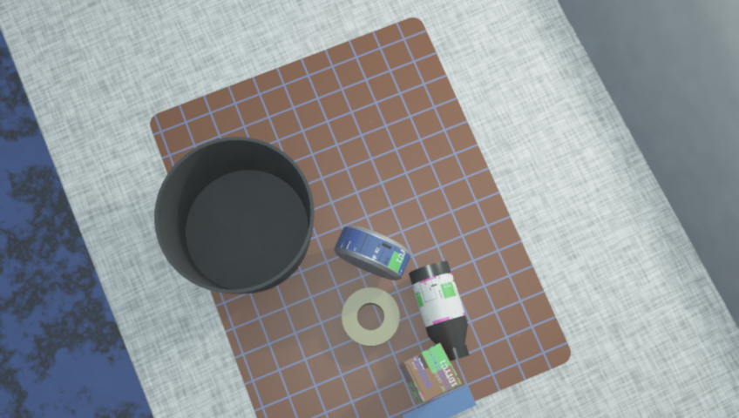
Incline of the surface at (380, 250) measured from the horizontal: 13 degrees
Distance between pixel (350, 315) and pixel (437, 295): 10.6 centimeters
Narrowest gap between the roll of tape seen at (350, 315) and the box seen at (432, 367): 3.0 centimeters
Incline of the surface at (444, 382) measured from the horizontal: 0 degrees
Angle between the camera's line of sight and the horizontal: 78 degrees
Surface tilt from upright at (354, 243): 60 degrees
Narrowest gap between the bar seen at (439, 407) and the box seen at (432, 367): 0.9 centimeters
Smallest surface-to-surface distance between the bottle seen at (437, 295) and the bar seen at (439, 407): 3.2 centimeters
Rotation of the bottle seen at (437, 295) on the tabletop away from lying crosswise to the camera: 73 degrees
